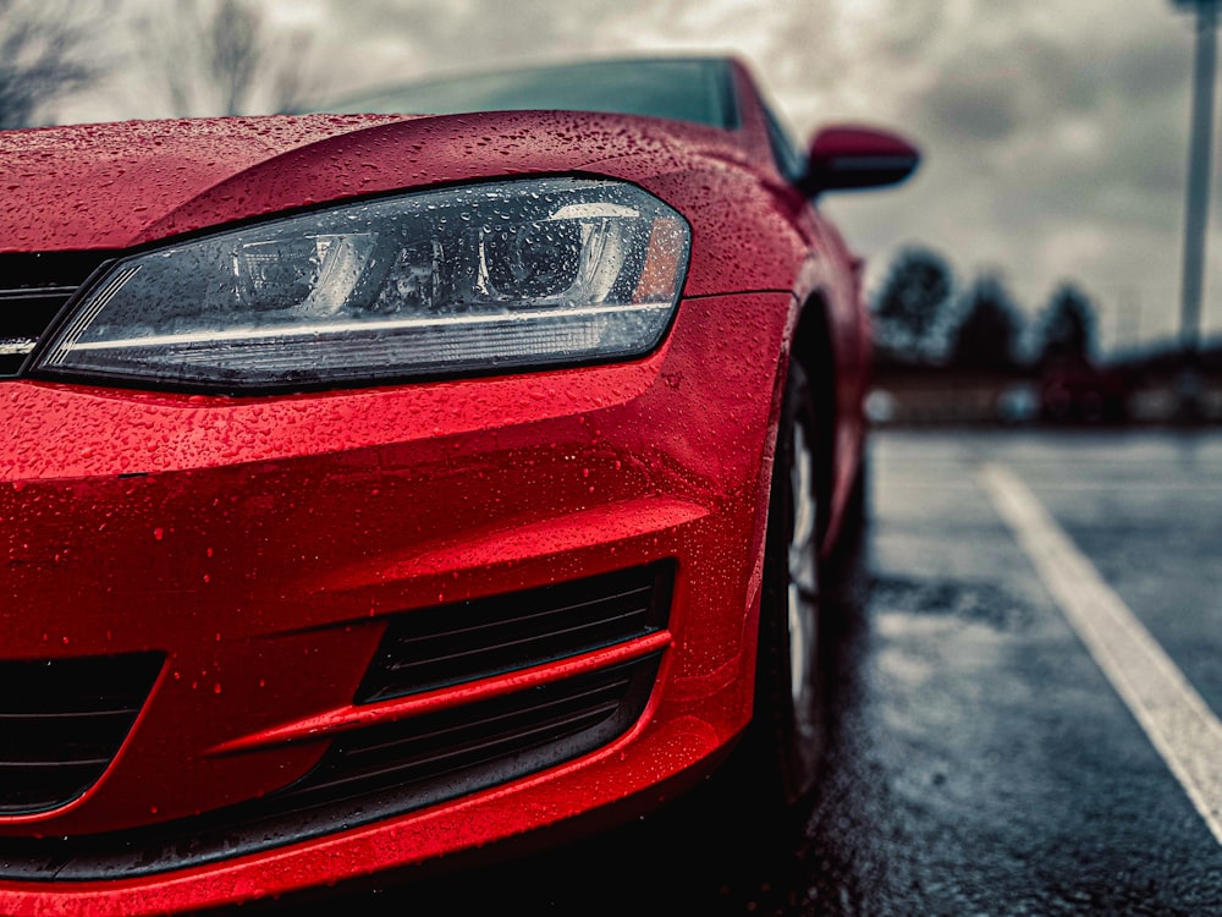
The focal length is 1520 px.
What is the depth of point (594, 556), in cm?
147.6
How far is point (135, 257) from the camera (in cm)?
147.1
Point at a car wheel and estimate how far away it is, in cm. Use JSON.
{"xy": [790, 613], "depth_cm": 188.2}
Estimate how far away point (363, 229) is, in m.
1.505
